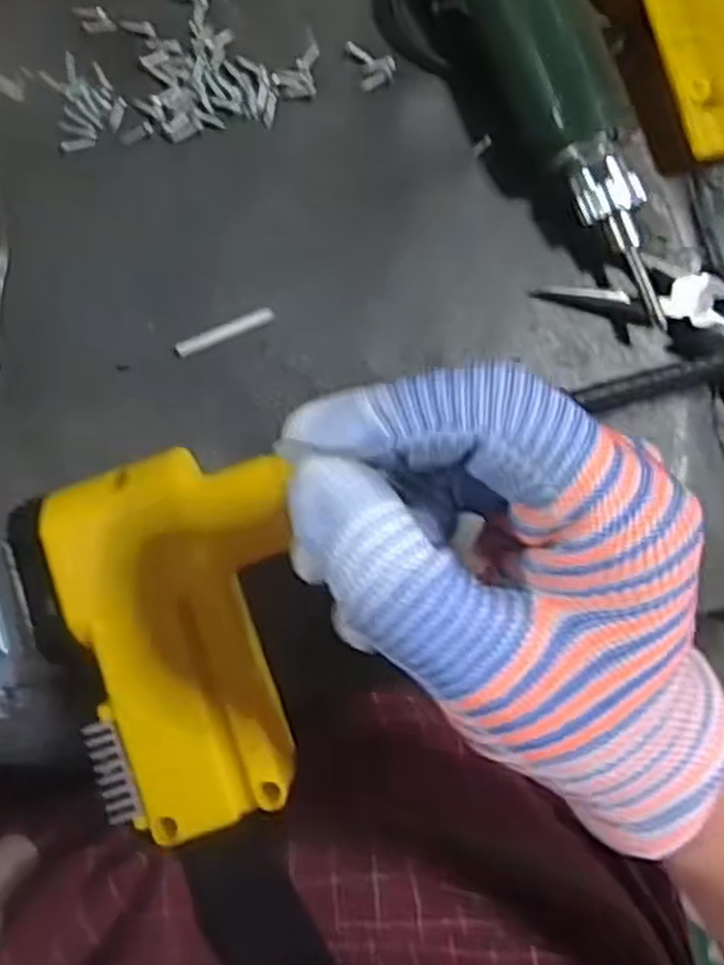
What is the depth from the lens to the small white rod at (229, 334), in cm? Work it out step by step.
Opposite edges: (175, 353), (274, 312)
Physical span across the view ~ 4.2 cm
Span in the image = sqrt((274 - 175)**2 + (353 - 312)**2) = 107 px
Focal length ~ 810 px
Distance from the camera = focal length * physical span / span in the image = 810 * 4.2 / 107 = 31.8 cm
